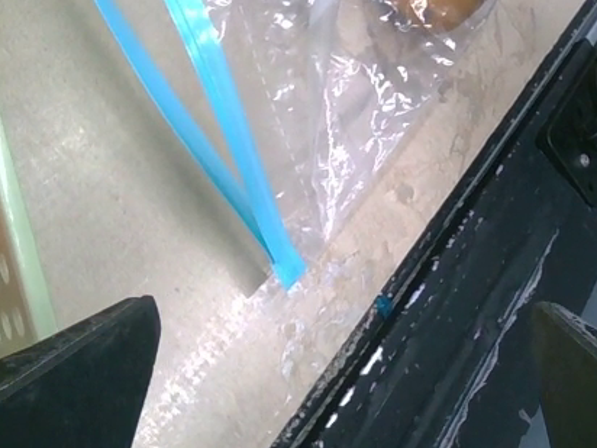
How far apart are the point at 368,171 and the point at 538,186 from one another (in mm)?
140

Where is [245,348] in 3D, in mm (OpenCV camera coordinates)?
(-23, 56, 287)

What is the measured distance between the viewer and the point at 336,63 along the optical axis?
342 mm

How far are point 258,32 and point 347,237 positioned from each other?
0.11 meters

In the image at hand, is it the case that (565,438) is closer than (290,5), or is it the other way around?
(565,438)

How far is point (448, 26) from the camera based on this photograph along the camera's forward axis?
0.35 metres

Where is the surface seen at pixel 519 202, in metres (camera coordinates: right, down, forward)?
(0.145, -0.014, 0.396)

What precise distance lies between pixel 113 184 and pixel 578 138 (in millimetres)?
328

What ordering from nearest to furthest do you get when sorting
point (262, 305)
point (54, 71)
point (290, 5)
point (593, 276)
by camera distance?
point (54, 71), point (262, 305), point (290, 5), point (593, 276)

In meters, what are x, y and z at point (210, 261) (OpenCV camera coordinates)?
(-0.038, 0.017, 0.286)

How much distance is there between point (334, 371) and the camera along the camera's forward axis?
0.31m

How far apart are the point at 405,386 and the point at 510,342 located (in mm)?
83

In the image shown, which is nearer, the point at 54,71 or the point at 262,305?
the point at 54,71

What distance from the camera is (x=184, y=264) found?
279 mm

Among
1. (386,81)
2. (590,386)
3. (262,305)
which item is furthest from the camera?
(386,81)

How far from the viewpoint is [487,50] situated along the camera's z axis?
0.41 meters

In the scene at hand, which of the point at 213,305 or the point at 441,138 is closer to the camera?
the point at 213,305

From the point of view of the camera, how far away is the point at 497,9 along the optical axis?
42.7 centimetres

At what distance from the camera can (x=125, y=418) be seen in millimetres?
134

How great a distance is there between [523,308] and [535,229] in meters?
0.06

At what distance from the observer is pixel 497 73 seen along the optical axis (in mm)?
415

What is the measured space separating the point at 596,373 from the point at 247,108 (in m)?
0.24

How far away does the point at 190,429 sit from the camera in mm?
268
